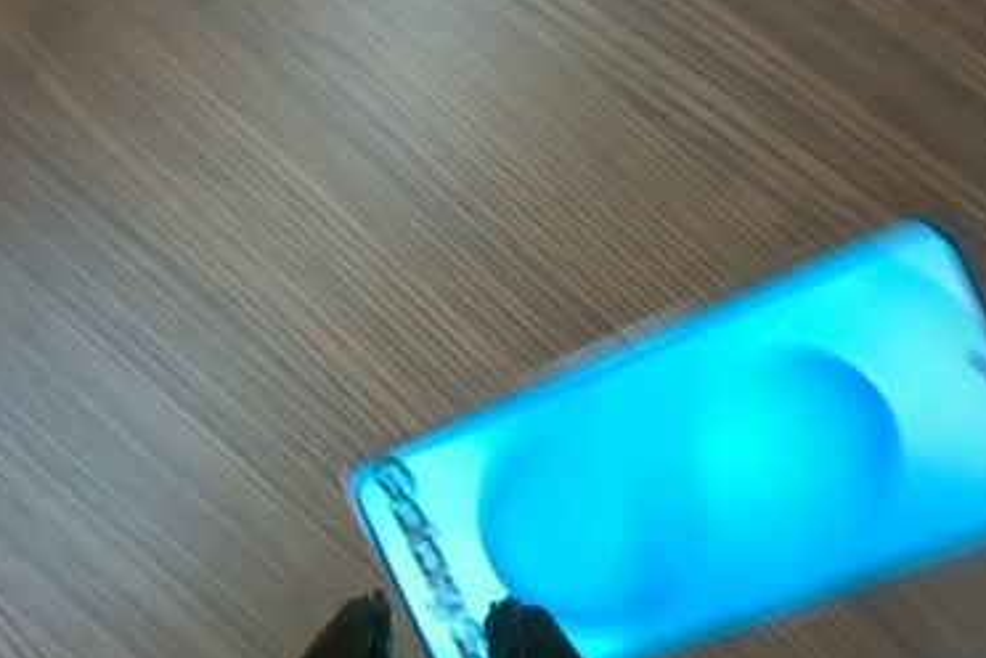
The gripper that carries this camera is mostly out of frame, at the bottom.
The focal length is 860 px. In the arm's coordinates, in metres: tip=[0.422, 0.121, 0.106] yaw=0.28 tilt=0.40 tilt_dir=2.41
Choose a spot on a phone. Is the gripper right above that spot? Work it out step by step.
Phone: pixel (785, 449)
Where the gripper would land: (551, 434)
Gap right in the picture: about 0.052 m
Gap up in the picture: about 0.000 m
Picture right, in the arm's axes = (cos(yaw), sin(yaw)) = (cos(0.28), sin(0.28)) = (0.961, 0.276)
Picture up, in the arm's axes = (-sin(yaw), cos(yaw)) = (-0.276, 0.961)
Move = gap right * picture right + gap up * picture up = 0.052 * (0.961, 0.276) + 0.000 * (-0.276, 0.961) = (0.050, 0.014) m
Target = tip + move = (0.422, 0.121) + (0.050, 0.014) = (0.472, 0.135) m
Distance to move = sqrt(0.050^2 + 0.014^2) = 0.052 m
Lined up (within 0.02 m)? 0.052 >= 0.02, so no
